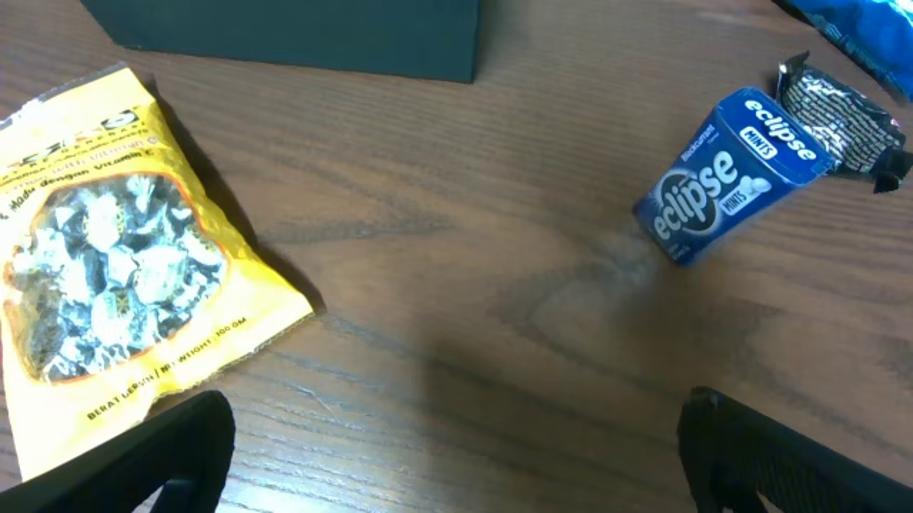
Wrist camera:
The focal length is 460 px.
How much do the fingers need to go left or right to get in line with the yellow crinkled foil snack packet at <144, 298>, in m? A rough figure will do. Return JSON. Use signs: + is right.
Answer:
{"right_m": -0.12}
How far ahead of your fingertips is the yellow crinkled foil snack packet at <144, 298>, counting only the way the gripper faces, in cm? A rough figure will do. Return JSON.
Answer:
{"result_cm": 9}
